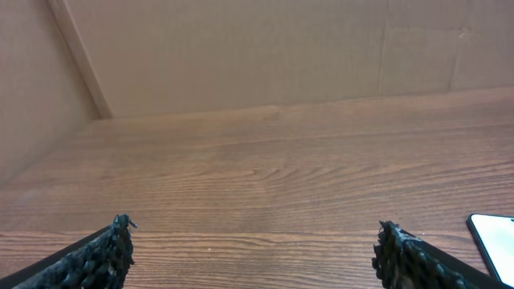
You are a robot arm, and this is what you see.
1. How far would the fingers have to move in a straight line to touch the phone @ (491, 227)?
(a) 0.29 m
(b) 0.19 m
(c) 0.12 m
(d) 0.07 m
(a)
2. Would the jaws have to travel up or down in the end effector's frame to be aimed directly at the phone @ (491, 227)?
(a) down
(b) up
(a)
